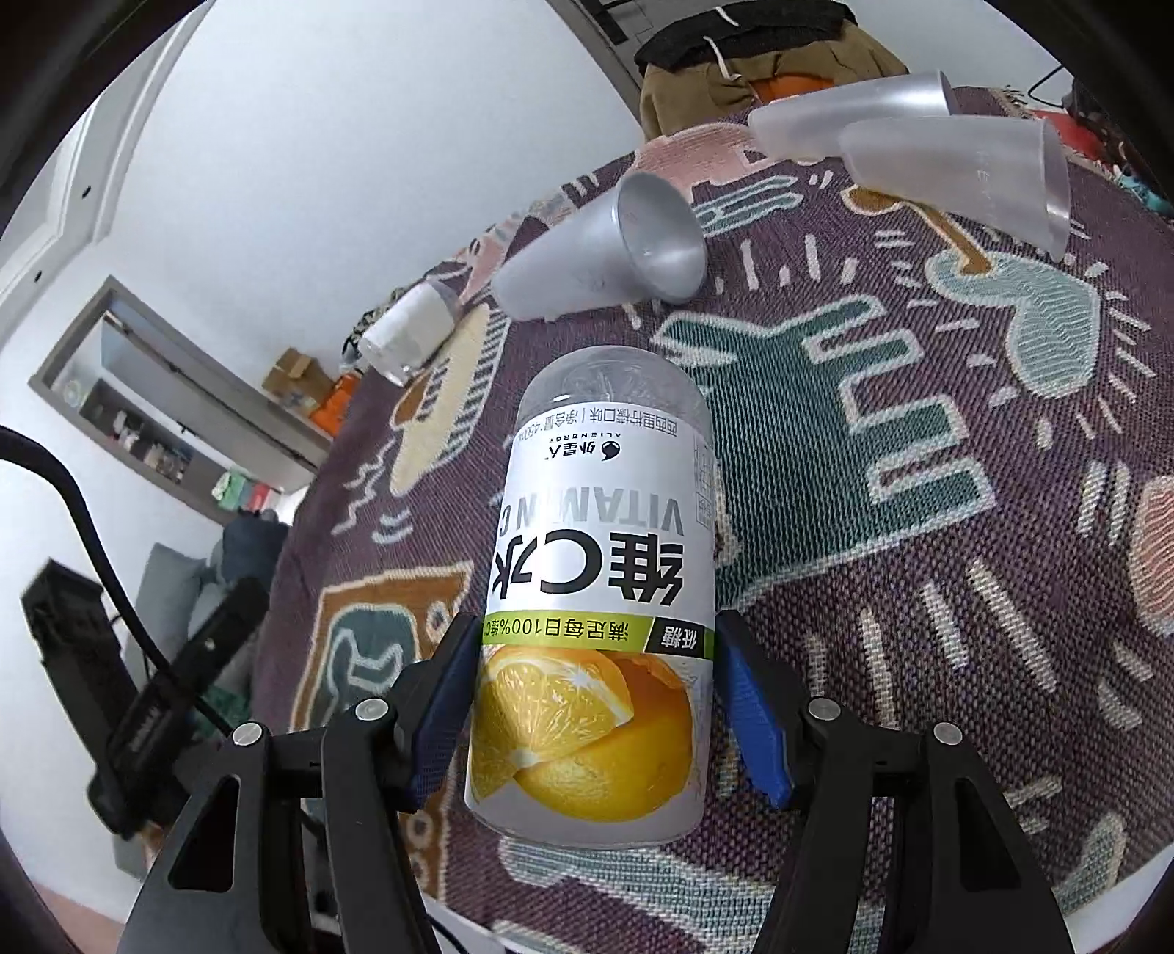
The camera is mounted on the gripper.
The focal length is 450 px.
Relative to the camera, the patterned cloth seen at (943, 415) sits at a depth of 0.138 m.
A grasp on the bottle seen at (588, 746) requires a jaw opening of about 0.054 m.
By my estimate, the bottle seen at (588, 746) is 0.081 m from the camera.
